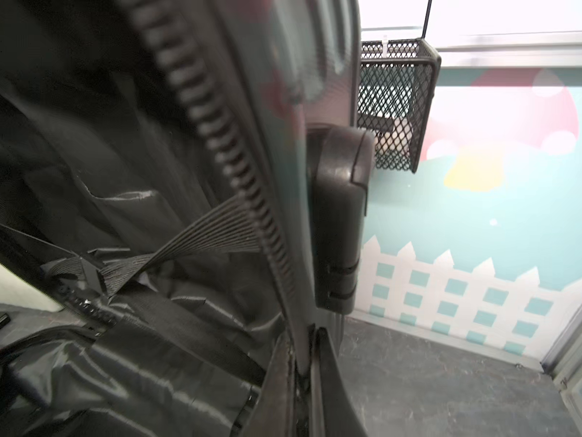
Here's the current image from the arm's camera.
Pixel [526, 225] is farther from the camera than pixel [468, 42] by 7.6 centimetres.
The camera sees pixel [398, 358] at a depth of 41.8 centimetres.
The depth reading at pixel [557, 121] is 28.0 centimetres.
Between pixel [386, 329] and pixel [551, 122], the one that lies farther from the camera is pixel [386, 329].
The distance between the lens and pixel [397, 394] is 37.3 centimetres.
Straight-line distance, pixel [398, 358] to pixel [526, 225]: 27.9 centimetres.
